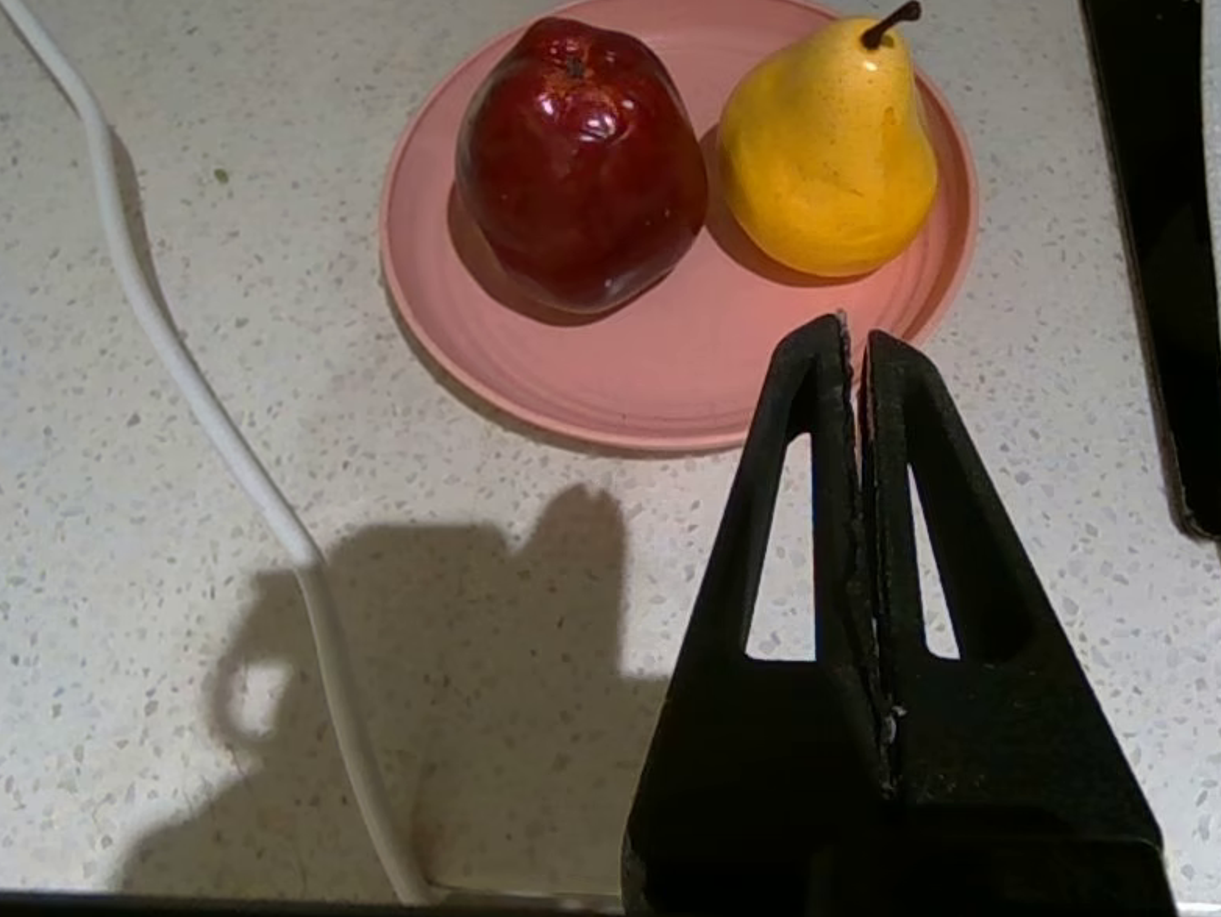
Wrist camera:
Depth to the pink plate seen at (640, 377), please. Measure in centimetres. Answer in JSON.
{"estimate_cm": 31.5}

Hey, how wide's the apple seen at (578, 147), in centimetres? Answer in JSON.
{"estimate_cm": 6.5}

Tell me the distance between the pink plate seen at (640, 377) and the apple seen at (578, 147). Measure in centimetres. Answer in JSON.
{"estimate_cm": 7.7}

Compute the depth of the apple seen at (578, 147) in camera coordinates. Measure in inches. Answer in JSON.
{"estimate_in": 10.5}

